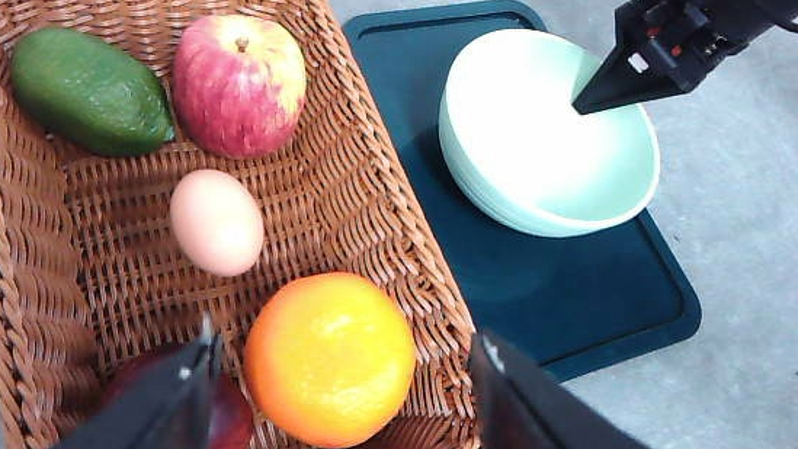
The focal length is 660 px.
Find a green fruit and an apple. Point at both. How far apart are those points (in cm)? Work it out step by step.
Green fruit: pixel (79, 85), depth ≈ 32.3 cm
Apple: pixel (237, 77), depth ≈ 32.5 cm
Difference in the image plane ≈ 7.7 cm
Depth difference = 32.5 − 32.3 = 0.2 cm
Total distance = √(difference in the image plane² + depth difference²) = √(7.7² + 0.2²) = 7.7 cm
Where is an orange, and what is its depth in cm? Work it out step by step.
Location: (327, 362)
Opposite edges: (276, 425), (384, 293)
Size in pixels = √((384 − 276)² + (425 − 293)²) = 171 px
Physical size ≈ 7.4 cm
Distance = focal length × physical size / size in pixels = 660 × 7.4 / 171 = 28.6 cm
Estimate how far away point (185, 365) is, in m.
0.110
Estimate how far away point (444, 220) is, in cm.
40.9
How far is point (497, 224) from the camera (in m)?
0.418
